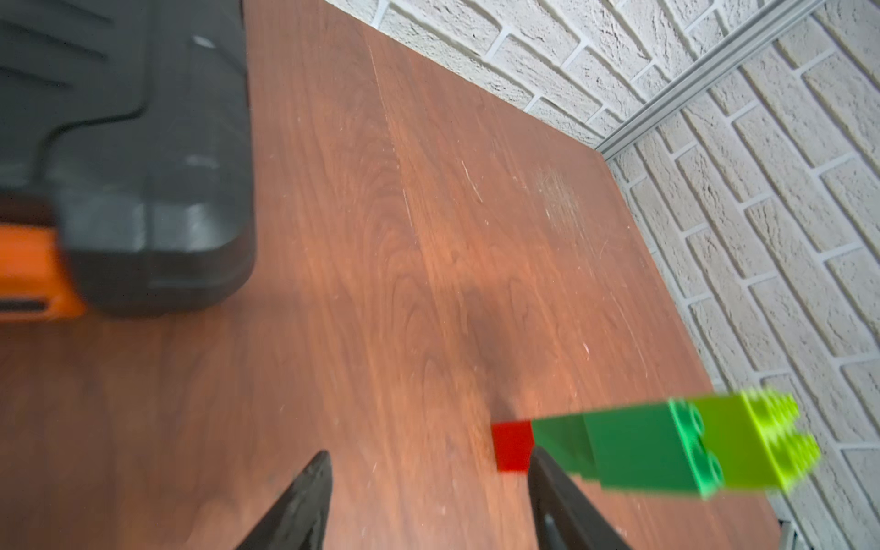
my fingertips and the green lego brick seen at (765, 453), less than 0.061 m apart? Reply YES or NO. NO
